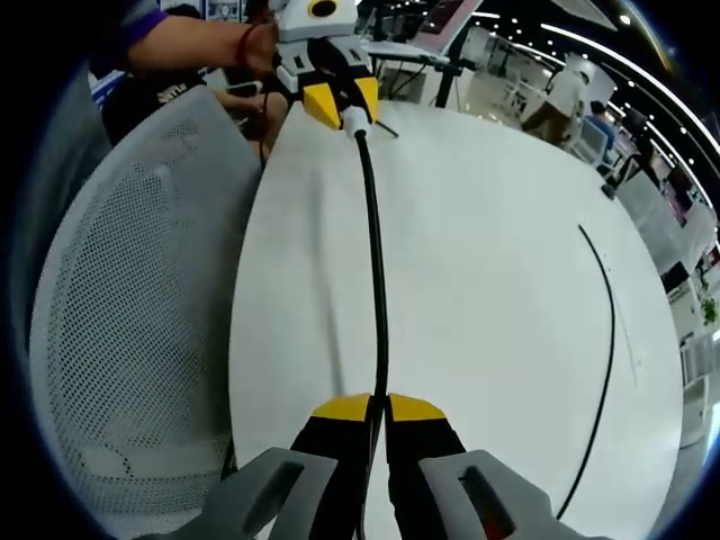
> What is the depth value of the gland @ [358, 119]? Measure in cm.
14.9 cm.
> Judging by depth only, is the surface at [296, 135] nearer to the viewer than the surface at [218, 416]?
No.
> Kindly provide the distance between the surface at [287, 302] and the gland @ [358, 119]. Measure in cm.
16.2 cm.
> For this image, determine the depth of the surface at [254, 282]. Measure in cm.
20.7 cm.
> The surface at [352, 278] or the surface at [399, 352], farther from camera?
The surface at [352, 278].
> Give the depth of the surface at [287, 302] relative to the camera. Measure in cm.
20.2 cm.
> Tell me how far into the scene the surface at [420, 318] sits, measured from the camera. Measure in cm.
20.8 cm.
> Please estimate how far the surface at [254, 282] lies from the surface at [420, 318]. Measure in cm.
15.7 cm.
